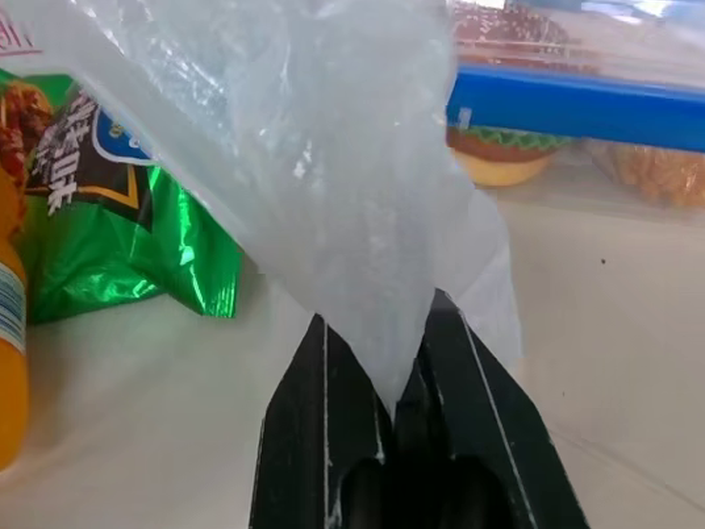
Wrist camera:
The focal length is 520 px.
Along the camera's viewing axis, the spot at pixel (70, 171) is 20.5 cm out.
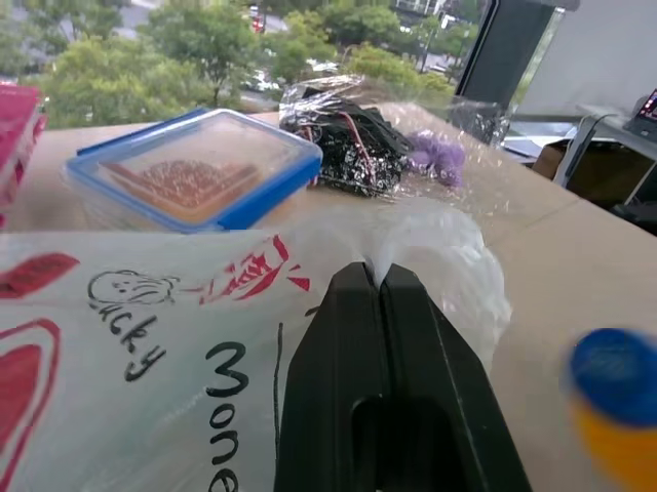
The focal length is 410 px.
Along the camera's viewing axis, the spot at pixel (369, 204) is 44.8 cm out.
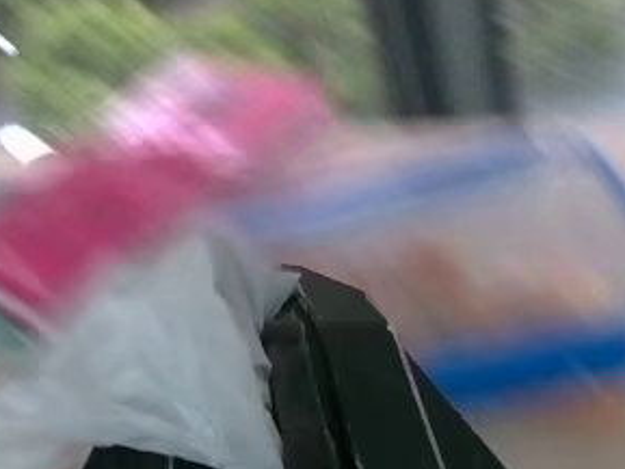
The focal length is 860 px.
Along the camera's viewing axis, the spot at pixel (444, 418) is 7.0 cm out.
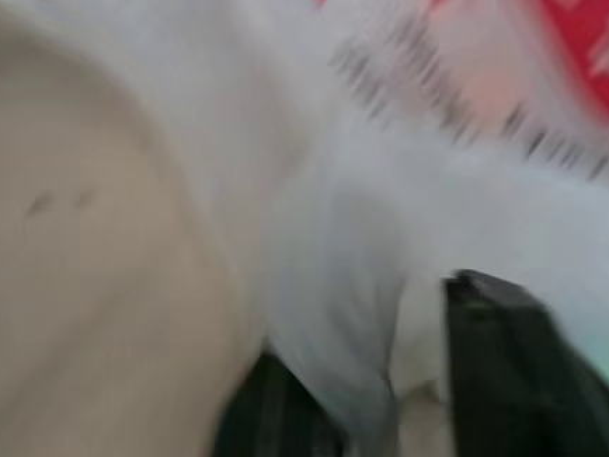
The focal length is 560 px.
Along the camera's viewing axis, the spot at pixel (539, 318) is 7.2 cm out.
